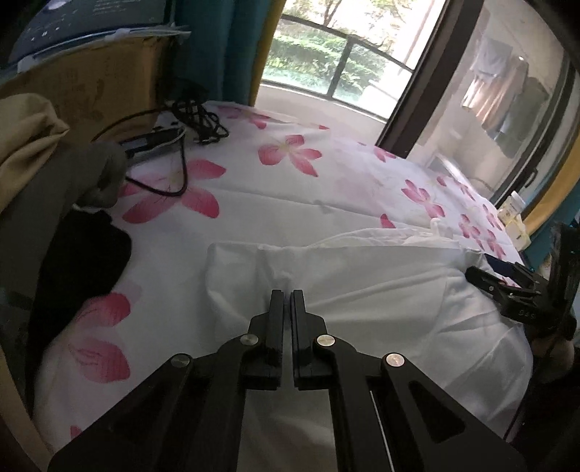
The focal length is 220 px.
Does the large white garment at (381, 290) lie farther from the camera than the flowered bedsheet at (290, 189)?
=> Nope
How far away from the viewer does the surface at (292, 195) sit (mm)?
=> 227mm
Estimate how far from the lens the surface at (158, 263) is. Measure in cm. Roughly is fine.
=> 14cm
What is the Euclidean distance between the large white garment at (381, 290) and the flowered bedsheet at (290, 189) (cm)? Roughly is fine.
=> 14cm
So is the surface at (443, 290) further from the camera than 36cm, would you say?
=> Nope
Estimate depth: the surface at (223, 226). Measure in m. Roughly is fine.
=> 0.17m
